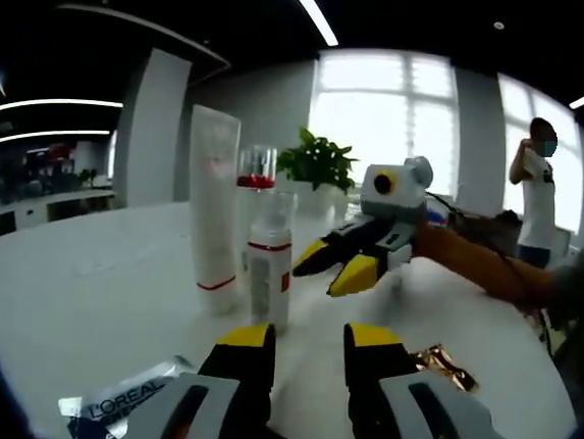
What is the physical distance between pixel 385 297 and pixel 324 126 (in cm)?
242.0

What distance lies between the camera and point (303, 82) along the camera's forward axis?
7.634 feet

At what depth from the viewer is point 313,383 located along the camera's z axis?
0.387ft

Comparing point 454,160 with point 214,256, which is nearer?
point 214,256

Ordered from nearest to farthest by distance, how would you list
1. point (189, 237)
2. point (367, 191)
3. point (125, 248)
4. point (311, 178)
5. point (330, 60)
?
point (367, 191), point (125, 248), point (189, 237), point (311, 178), point (330, 60)

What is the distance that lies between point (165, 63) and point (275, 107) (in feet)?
5.459

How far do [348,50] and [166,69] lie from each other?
91.21 inches

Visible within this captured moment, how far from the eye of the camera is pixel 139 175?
2.038 metres

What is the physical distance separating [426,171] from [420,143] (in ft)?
7.297

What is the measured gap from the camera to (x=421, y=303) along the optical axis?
22.3 centimetres

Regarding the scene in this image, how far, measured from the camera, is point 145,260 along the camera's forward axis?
28.6 cm

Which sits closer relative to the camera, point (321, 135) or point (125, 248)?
point (125, 248)

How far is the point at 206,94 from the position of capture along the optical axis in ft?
9.911

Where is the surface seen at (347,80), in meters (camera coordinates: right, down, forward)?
(0.630, -1.669, 2.139)

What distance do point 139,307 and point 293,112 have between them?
265.8cm

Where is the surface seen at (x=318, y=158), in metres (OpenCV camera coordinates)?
(0.111, -0.260, 0.898)

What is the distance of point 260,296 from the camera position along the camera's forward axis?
0.163 metres

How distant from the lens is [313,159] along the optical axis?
0.900 metres

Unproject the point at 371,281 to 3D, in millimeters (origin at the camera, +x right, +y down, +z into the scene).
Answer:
(67, 52, 168)

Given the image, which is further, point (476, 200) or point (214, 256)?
point (476, 200)

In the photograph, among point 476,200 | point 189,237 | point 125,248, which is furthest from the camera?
point 476,200

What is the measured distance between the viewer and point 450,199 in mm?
1824

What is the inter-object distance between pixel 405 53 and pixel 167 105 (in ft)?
9.860
